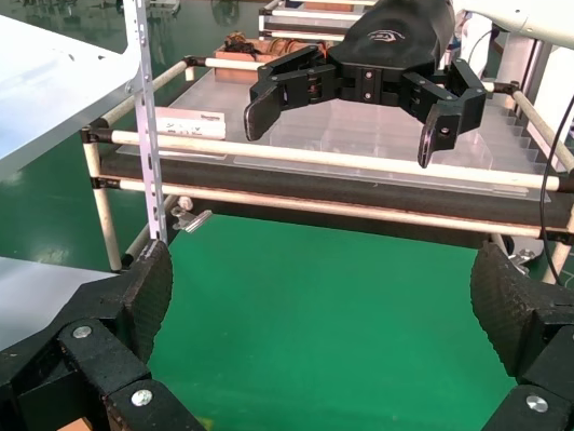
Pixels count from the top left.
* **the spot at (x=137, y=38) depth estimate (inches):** 28
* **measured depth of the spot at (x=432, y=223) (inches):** 38
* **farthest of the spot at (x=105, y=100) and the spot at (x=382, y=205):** spot at (x=382, y=205)
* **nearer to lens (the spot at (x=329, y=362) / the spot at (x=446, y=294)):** spot at (x=329, y=362)
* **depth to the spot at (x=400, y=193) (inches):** 39
